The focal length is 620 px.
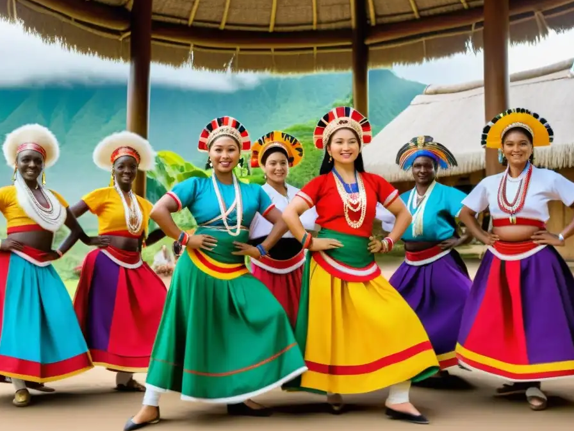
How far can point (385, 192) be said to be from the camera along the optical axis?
3218 mm

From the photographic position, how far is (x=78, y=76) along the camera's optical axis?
81.1 ft

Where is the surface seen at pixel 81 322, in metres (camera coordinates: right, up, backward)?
(-1.25, -0.65, -3.72)

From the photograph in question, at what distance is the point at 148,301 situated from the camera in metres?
3.79

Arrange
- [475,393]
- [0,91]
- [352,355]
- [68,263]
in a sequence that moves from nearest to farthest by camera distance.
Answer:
[352,355]
[475,393]
[68,263]
[0,91]

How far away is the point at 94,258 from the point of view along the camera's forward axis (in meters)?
3.77

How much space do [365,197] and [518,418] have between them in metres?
1.31

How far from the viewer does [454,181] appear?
10.5 metres

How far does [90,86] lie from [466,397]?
2407 cm

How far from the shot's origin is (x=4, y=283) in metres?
3.44

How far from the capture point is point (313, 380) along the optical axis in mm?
2949

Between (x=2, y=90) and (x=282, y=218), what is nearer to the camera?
(x=282, y=218)

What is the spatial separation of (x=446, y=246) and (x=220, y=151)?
1.58 meters

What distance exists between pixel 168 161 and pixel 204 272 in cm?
1120

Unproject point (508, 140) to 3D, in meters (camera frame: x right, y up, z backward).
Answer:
(1.22, 0.41, -3.40)

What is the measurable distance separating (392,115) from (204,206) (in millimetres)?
27044

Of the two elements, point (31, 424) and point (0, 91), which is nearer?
point (31, 424)

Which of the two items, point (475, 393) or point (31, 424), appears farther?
point (475, 393)

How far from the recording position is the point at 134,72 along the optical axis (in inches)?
235

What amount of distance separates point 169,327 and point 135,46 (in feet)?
13.0

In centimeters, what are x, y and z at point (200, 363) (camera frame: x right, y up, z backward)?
(-41, -70, -289)

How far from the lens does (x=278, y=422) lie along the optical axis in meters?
2.96

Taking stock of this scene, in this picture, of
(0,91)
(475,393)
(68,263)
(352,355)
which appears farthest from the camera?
(0,91)
